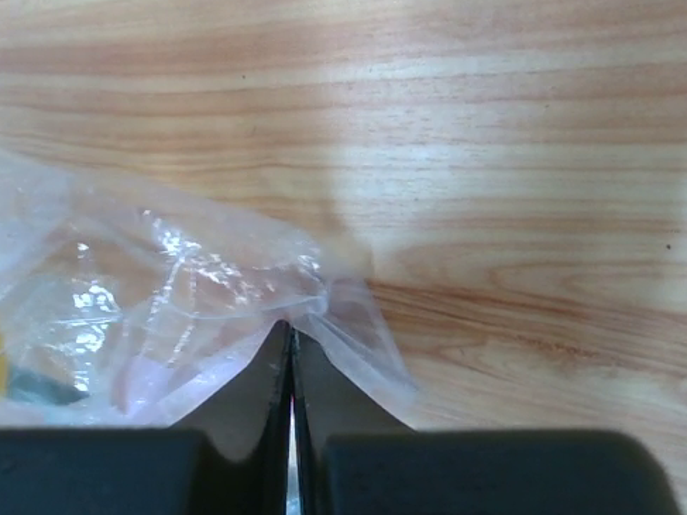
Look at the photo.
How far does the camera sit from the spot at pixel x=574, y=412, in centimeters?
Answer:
12.3 cm.
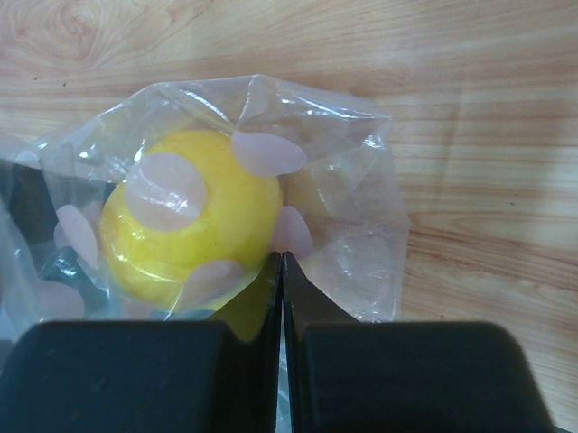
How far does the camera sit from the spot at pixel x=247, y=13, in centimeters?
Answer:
14.2 cm.
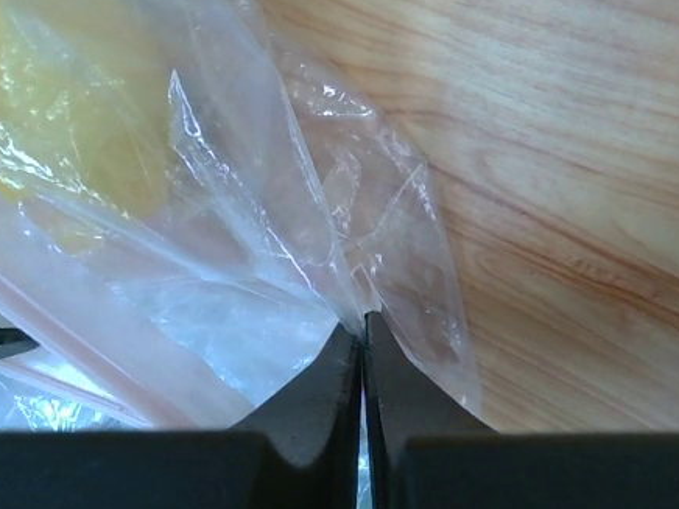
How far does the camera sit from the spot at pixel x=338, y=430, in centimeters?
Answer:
8.1 cm.
